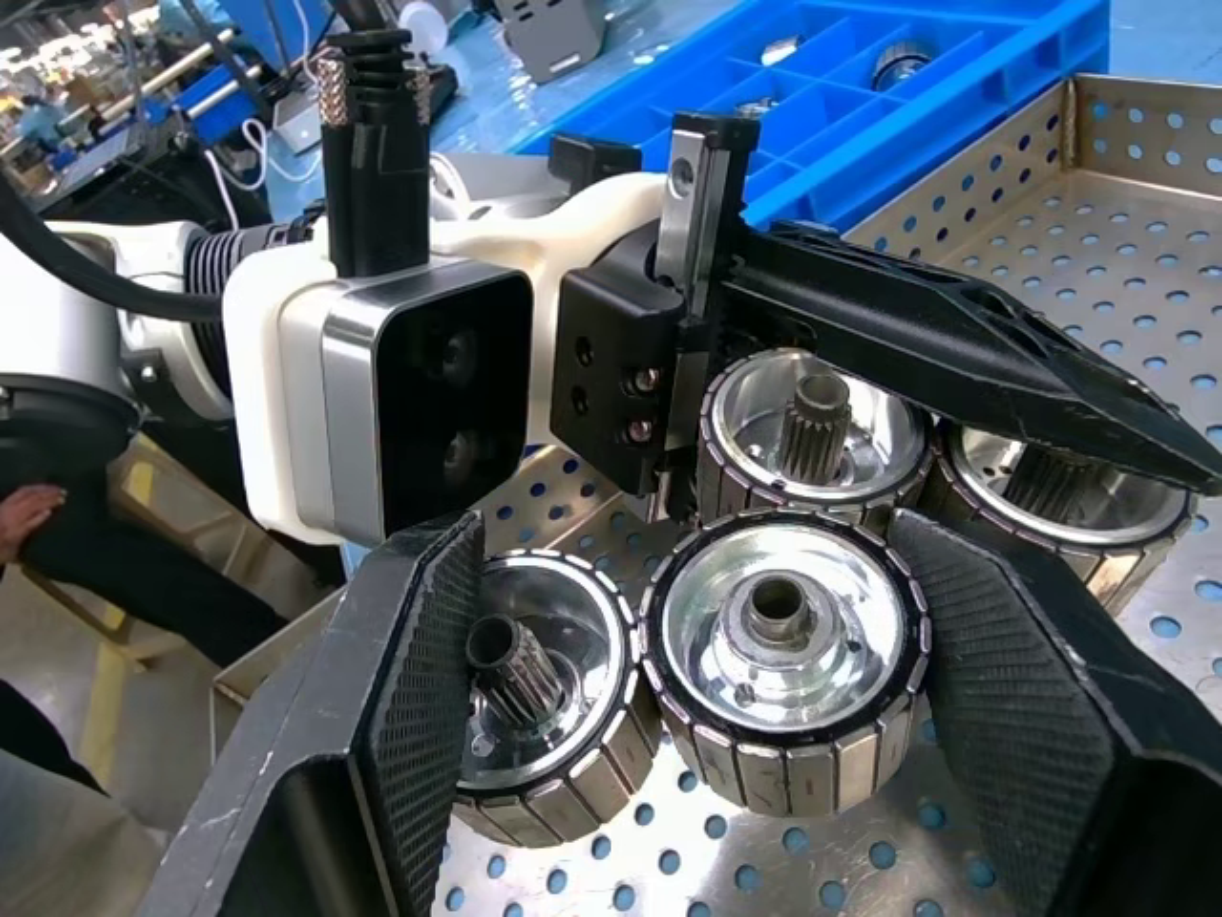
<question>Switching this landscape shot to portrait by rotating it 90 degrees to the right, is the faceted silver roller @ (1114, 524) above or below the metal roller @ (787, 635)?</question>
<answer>Below</answer>
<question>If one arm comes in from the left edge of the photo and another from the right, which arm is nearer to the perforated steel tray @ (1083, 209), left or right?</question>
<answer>Right</answer>
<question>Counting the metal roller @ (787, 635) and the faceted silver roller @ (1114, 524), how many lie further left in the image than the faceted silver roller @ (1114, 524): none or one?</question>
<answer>One</answer>
